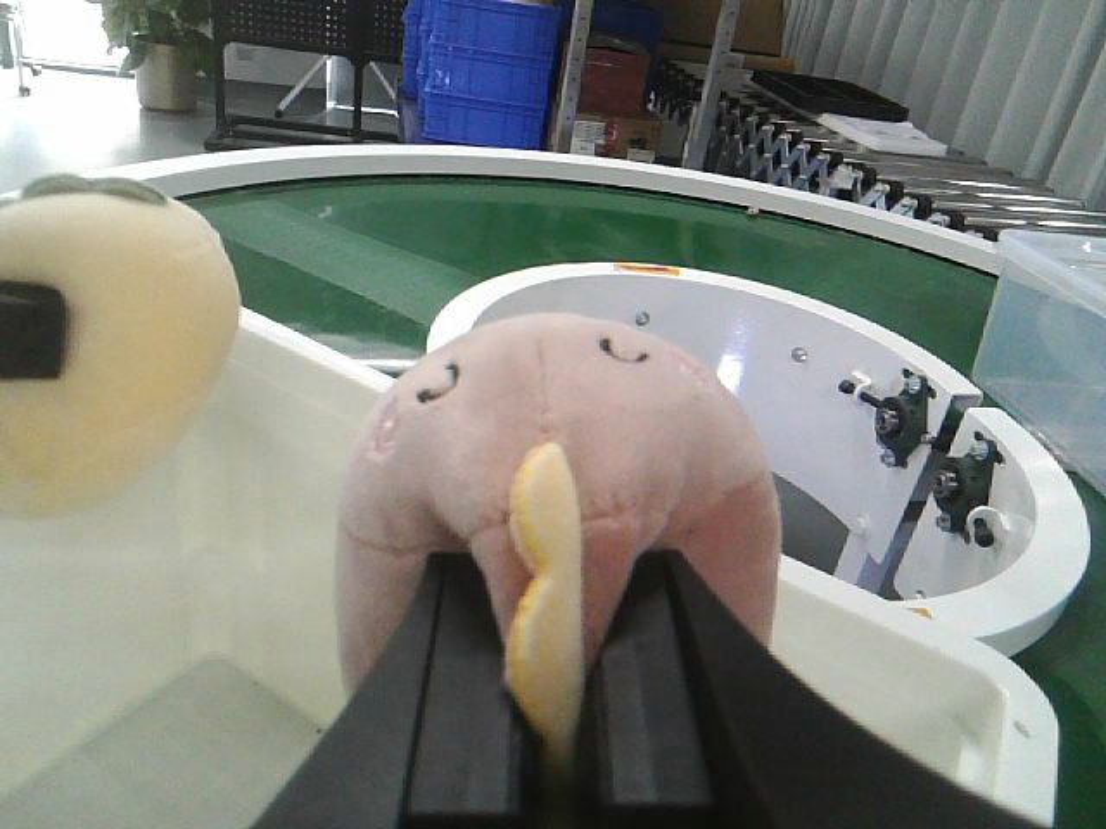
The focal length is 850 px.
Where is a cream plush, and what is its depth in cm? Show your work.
Position in the image: (140, 268)
Edges: (119, 180), (119, 489)
Span in the image = 489 - 180 = 309 px
Real span ~ 8.7 cm
Distance from the camera = focal length * real span / span in the image = 850 * 8.7 / 309 = 23.9 cm
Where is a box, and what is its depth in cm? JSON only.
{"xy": [1042, 349], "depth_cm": 89.9}
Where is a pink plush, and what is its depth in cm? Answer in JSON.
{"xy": [662, 448], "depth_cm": 11.3}
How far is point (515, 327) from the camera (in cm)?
12.1
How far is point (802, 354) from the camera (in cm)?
105.7
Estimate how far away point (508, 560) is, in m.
0.099
